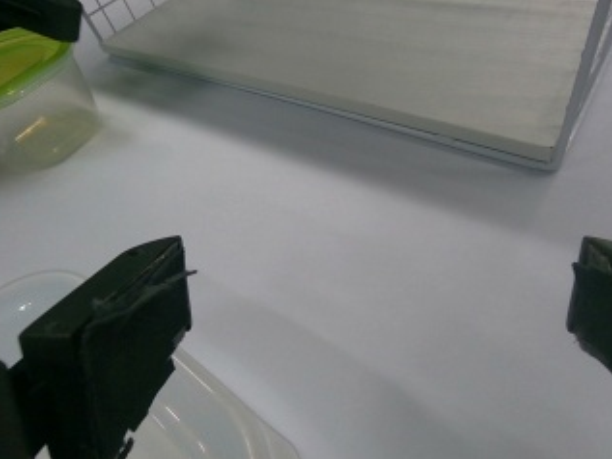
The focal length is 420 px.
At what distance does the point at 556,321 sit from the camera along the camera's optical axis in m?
0.160

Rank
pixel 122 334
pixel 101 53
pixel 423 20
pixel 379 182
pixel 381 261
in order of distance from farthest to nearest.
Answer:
pixel 101 53, pixel 423 20, pixel 379 182, pixel 381 261, pixel 122 334

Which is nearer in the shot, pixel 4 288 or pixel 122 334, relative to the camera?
pixel 122 334

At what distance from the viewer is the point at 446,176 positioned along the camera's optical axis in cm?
21.9

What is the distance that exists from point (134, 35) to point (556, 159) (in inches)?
14.31

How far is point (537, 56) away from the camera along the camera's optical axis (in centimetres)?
23.9

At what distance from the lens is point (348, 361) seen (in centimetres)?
17.1

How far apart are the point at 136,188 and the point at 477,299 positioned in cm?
21.3

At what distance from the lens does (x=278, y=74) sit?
0.951 feet

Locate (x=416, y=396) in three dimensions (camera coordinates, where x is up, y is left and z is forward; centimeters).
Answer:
(-6.4, -4.2, 15.6)

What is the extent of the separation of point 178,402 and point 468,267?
137 mm

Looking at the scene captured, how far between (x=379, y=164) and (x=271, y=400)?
5.36 inches

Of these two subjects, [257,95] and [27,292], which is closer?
[27,292]

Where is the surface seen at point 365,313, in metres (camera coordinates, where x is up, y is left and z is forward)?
(-0.037, -0.027, 0.183)

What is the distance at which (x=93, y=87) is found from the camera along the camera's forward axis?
37.0 centimetres

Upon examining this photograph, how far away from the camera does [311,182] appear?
240 millimetres

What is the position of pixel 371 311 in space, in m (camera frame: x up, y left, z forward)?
(-0.036, -0.029, 0.182)

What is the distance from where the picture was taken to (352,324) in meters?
0.181

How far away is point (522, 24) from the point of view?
0.864 ft

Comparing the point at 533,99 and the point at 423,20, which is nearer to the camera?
the point at 533,99

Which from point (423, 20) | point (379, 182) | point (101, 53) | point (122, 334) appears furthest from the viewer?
point (101, 53)

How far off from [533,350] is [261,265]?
0.418 feet

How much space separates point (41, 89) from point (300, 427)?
254 mm
